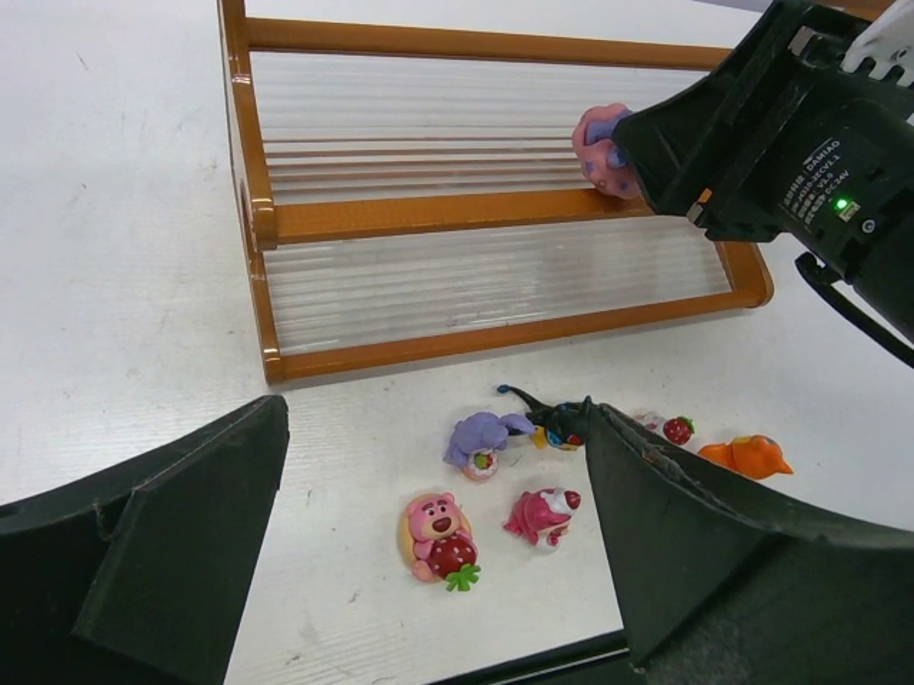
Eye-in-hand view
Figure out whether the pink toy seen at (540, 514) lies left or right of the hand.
right
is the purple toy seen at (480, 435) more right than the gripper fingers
yes
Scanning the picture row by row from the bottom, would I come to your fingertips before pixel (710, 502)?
no
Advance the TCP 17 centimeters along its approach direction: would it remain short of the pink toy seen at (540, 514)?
no
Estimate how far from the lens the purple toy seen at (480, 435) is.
around 39.8 centimeters
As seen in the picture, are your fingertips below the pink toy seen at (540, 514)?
no
